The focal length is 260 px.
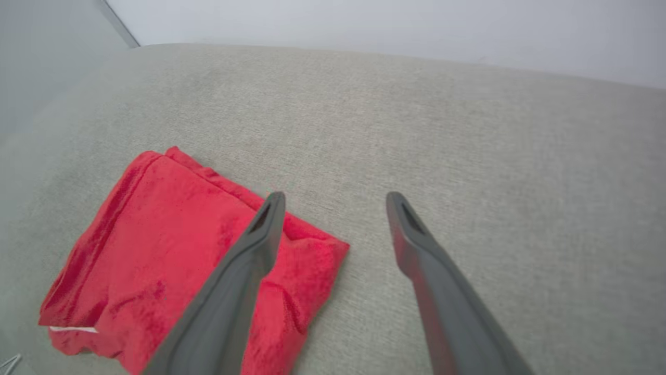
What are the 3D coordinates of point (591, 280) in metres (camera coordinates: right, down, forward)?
(0.177, 0.065, 0.163)

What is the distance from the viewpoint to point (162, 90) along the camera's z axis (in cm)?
38.9

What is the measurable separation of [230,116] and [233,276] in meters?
0.290

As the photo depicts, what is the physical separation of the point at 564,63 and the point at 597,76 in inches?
2.35

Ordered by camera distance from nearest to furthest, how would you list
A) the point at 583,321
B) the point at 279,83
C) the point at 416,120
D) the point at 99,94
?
the point at 583,321 → the point at 416,120 → the point at 279,83 → the point at 99,94

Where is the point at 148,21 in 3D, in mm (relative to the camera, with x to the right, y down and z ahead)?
(-554, -495, 740)

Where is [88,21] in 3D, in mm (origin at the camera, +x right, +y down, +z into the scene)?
(-753, -504, 736)

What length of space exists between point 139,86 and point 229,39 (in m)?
0.344

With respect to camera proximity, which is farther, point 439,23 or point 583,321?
point 439,23

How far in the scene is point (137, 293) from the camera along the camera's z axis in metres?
0.165

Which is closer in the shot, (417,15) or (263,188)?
(263,188)

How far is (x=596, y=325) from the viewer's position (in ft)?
0.489

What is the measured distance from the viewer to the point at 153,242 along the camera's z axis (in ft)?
0.631

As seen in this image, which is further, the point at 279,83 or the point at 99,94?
the point at 99,94

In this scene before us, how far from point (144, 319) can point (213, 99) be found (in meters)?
0.281

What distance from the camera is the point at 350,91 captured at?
31.5cm

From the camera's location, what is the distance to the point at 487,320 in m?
0.057

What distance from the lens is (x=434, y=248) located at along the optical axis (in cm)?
7.7

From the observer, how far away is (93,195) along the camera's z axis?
0.926ft

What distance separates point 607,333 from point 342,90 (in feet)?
1.037

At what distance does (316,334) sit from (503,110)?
11.00 inches

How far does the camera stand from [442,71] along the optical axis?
323 millimetres

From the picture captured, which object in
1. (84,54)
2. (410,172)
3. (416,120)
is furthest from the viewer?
(84,54)
